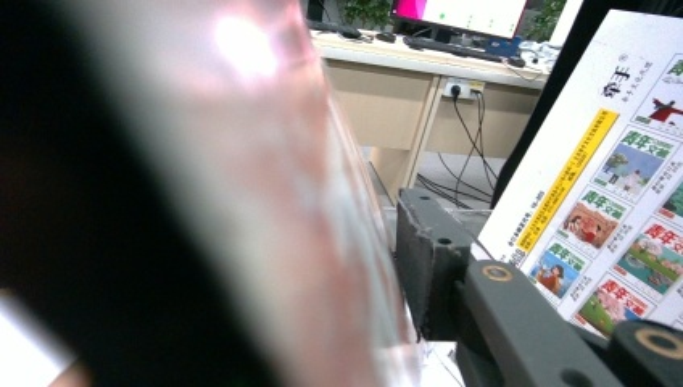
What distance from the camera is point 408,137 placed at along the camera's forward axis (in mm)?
1542

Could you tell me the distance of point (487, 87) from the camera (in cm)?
144.4

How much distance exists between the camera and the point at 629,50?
183 mm

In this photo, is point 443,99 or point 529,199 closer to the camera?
point 529,199

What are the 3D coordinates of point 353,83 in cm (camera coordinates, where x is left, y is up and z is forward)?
(-5.0, 43.2, 136.4)

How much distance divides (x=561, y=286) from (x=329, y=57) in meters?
1.224

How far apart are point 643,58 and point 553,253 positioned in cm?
11.4

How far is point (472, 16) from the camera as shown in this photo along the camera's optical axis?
1594 millimetres

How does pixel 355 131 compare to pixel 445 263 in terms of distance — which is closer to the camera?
pixel 445 263

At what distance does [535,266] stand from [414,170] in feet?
4.735

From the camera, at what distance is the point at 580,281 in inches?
7.80

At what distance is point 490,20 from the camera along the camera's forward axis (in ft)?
5.258

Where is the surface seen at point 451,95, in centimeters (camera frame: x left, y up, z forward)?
(-45.8, 40.4, 144.0)

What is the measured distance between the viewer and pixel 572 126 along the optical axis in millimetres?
204

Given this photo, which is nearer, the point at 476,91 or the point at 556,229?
the point at 556,229

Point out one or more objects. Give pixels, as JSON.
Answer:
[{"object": "blurred magazine", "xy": [266, 200]}]

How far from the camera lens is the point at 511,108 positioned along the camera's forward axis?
150.9 centimetres
